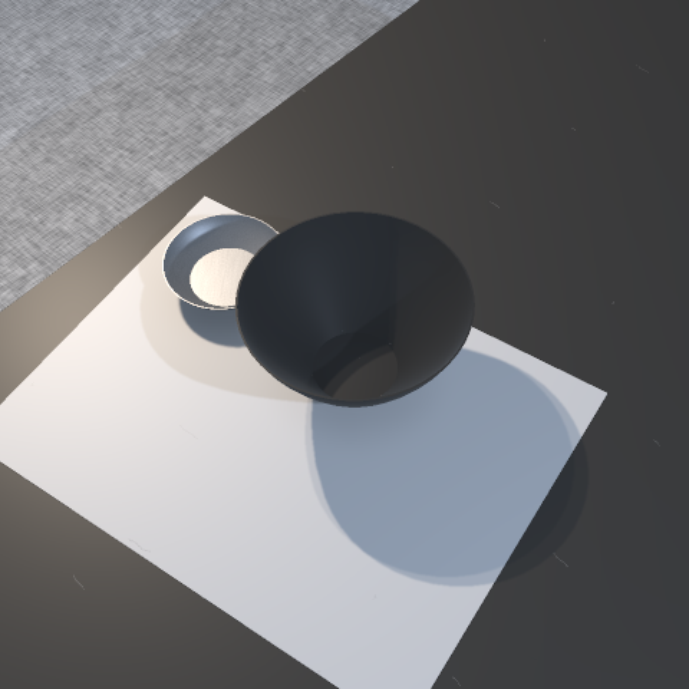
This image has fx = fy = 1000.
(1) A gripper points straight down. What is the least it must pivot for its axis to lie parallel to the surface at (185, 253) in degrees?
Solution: Approximately 44 degrees.
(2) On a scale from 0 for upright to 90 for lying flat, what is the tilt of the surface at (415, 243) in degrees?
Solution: Approximately 24 degrees.
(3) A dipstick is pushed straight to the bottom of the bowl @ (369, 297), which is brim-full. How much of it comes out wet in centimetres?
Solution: Approximately 9 centimeters.
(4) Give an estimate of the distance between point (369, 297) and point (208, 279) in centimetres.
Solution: Approximately 16 centimeters.
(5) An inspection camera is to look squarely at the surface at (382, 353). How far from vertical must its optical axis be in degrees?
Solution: Approximately 1 degree.
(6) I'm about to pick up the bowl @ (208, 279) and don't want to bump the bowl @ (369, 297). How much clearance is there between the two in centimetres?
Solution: Approximately 4 centimeters.
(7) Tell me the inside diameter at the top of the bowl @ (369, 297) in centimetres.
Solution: Approximately 18 centimeters.
